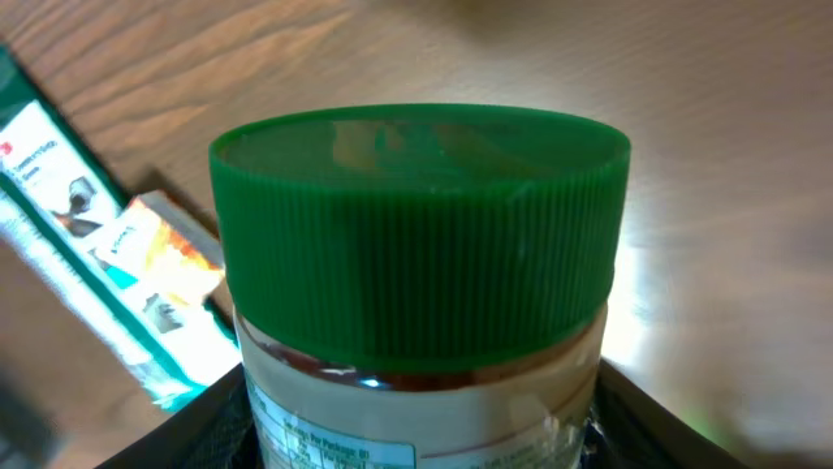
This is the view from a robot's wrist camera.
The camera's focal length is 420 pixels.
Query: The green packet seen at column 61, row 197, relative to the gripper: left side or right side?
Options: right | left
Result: left
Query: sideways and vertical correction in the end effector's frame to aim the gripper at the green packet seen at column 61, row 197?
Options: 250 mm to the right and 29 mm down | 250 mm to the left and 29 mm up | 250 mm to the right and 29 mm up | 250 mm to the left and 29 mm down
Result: 250 mm to the left and 29 mm down
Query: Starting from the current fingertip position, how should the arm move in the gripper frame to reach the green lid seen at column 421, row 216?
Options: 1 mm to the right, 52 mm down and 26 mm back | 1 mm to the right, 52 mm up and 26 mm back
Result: 1 mm to the right, 52 mm up and 26 mm back
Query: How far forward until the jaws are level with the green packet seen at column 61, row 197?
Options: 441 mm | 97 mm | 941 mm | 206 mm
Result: 206 mm
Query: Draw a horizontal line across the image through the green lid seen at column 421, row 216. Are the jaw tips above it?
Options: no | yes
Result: no
